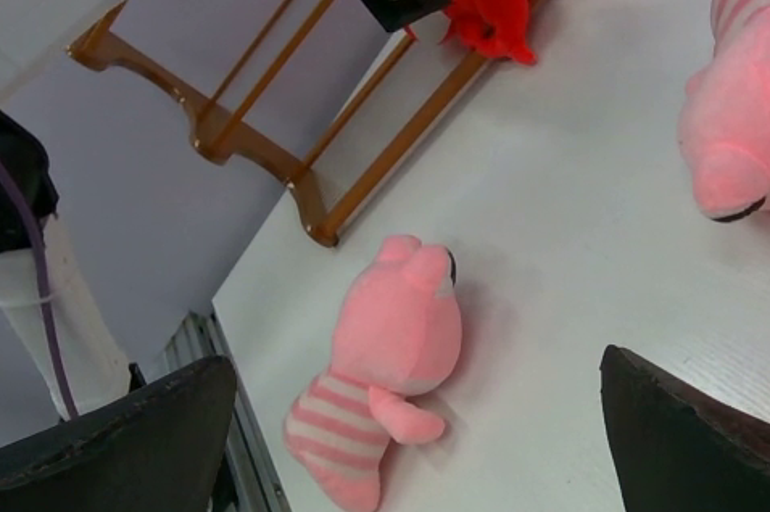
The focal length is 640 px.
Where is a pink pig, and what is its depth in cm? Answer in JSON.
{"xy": [400, 329], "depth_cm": 42.4}
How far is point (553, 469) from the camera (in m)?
0.372
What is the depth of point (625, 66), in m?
0.493
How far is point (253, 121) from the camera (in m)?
0.848
